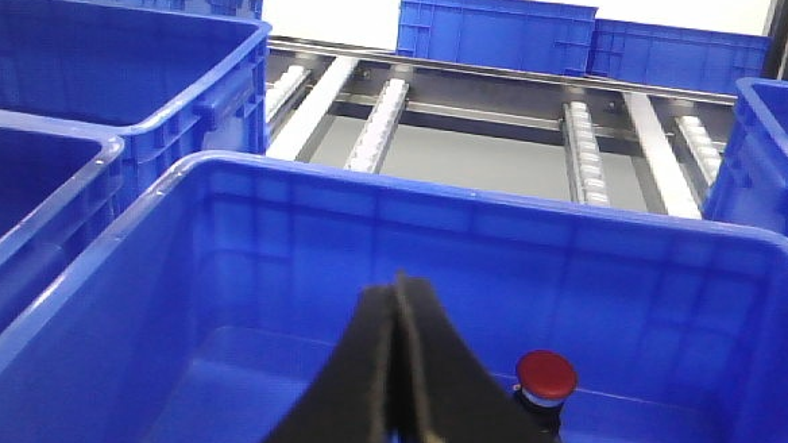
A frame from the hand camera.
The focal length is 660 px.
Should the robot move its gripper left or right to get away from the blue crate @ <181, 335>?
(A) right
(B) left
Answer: A
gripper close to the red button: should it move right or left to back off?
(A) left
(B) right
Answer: A
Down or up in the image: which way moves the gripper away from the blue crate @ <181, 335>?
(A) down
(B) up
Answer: B
